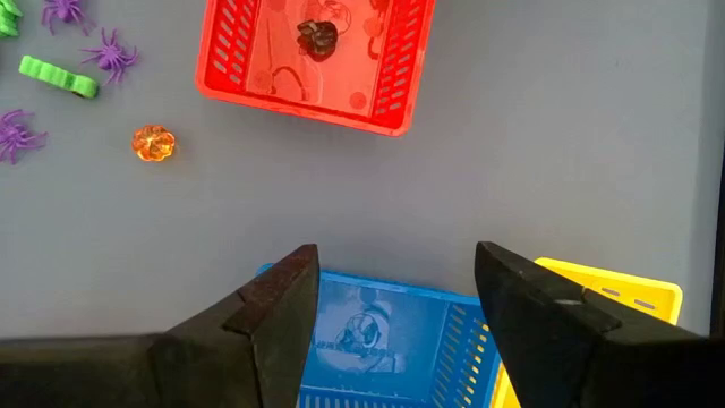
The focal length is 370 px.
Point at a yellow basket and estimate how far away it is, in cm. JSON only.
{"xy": [653, 296], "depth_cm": 24.9}
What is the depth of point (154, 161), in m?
0.23
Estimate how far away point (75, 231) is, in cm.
23.0
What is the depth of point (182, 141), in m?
0.24
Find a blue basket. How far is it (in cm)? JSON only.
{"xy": [403, 355], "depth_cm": 27.0}
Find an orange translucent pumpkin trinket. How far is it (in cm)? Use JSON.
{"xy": [152, 145], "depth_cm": 22.3}
